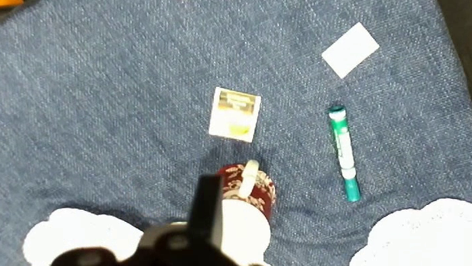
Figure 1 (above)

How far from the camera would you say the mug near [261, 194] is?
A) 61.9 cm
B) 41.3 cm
A)
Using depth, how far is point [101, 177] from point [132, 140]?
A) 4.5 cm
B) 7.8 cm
B)
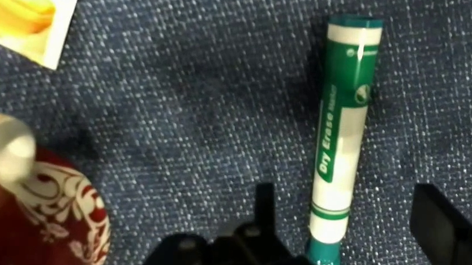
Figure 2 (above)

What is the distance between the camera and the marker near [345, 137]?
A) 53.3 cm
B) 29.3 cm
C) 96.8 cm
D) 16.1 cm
D)
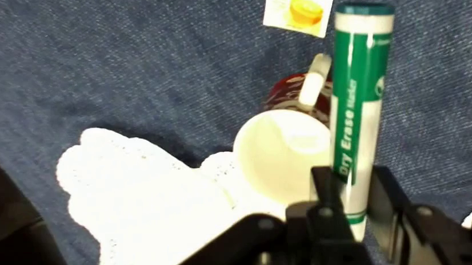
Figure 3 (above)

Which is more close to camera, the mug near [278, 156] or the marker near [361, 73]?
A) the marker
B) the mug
A)
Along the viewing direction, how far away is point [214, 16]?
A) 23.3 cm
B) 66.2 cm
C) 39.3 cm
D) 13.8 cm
C)
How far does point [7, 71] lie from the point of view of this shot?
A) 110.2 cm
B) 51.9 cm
B)
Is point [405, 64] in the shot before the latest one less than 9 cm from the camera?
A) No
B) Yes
A)
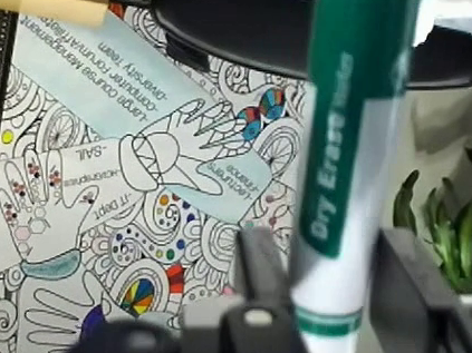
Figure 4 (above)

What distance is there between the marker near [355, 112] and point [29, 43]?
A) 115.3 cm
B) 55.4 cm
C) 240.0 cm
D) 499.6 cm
C)
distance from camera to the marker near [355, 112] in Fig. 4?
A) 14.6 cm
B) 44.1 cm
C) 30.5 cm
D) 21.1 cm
A)
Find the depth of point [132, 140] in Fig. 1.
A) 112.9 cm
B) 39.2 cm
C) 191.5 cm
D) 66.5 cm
D)
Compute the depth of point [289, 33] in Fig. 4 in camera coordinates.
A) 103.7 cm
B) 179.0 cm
A)
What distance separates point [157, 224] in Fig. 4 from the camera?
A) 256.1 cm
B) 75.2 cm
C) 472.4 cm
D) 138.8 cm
A)
